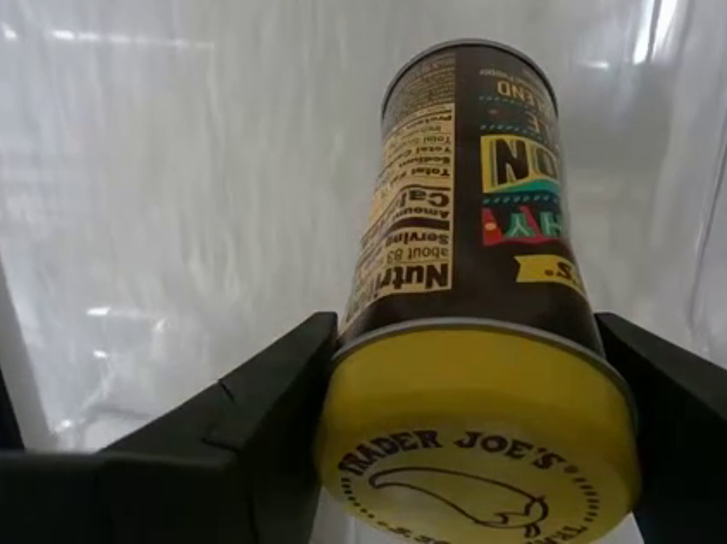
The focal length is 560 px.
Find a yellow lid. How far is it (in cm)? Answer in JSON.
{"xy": [476, 446], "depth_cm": 7.0}
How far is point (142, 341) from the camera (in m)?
0.25
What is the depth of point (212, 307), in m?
0.23
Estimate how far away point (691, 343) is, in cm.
20.7
